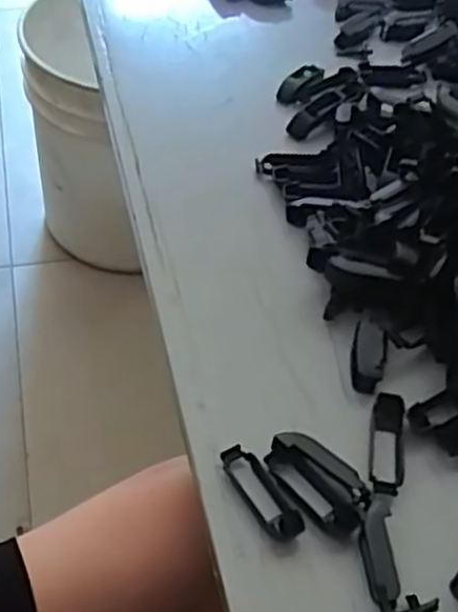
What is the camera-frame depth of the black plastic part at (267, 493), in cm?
38.3
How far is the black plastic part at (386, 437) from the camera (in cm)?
39.9
